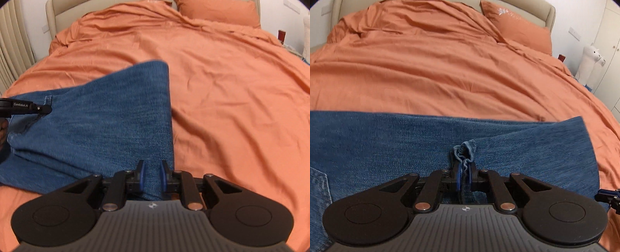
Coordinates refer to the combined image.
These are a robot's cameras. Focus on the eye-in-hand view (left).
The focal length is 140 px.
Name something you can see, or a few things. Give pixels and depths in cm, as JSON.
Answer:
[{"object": "jeans", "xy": [108, 124], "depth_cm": 18.8}]

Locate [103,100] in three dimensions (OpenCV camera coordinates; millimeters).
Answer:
(-81, -46, 213)

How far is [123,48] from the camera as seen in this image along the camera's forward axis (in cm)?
41.6

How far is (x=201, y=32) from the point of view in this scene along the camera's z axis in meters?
0.496

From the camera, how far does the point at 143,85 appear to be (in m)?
0.195

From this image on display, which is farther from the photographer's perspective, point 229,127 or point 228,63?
point 228,63

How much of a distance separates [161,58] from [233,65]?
6.94 inches

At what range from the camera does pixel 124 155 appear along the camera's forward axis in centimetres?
14.6

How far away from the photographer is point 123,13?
63.5 cm

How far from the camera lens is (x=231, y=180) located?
12.2 centimetres

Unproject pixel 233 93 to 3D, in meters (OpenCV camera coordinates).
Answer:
(0.129, -0.060, 0.208)

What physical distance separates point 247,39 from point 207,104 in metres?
0.462

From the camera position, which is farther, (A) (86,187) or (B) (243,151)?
(B) (243,151)

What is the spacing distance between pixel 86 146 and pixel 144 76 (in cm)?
12.6

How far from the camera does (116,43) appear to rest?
18.87 inches

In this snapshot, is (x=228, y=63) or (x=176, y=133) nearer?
(x=176, y=133)

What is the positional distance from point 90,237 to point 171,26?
780mm

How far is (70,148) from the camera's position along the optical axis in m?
0.170
